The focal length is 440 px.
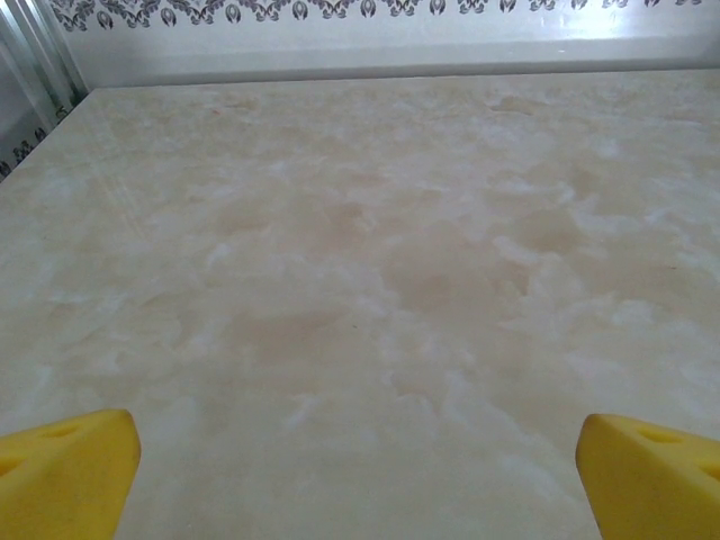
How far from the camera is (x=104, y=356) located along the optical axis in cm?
19.9

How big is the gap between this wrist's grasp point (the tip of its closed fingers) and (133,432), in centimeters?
4.8

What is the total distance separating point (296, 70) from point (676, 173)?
0.321 m

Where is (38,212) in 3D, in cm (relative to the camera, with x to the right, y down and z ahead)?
(-19.9, -3.9, 27.8)

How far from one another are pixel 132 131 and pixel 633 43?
1.432ft

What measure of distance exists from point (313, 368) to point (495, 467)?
0.080m

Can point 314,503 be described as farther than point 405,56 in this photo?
No

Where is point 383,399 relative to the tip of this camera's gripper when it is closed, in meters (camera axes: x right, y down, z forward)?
(0.011, 0.016, 0.083)

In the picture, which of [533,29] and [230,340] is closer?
[230,340]

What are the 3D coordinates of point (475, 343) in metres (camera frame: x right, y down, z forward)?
(0.053, 0.030, 0.193)

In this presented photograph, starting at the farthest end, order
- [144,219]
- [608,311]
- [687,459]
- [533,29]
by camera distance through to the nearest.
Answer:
[533,29] > [144,219] > [608,311] > [687,459]

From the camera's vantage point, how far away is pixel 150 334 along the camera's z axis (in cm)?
20.5

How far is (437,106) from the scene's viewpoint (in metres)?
0.342

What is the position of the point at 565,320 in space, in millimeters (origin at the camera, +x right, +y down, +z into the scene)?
(96, 21, 198)

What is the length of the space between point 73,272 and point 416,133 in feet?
0.770

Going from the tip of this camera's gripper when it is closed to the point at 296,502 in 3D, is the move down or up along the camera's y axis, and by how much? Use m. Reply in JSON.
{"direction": "down", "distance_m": 0.045}

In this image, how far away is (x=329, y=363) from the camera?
0.190 meters

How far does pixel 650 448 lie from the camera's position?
0.241ft

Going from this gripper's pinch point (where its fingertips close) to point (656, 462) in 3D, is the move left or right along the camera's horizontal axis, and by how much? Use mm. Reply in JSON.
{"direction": "right", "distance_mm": 49}

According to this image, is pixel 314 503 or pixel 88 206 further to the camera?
pixel 88 206

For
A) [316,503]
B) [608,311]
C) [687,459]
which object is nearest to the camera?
[687,459]

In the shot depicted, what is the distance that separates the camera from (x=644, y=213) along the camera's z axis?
24.5 centimetres

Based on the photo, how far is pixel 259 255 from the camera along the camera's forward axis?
0.238 m

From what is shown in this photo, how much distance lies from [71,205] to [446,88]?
0.954 ft

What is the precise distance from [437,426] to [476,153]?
0.194 metres

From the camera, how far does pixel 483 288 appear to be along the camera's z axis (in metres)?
0.214

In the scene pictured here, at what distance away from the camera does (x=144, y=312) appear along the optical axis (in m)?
0.215
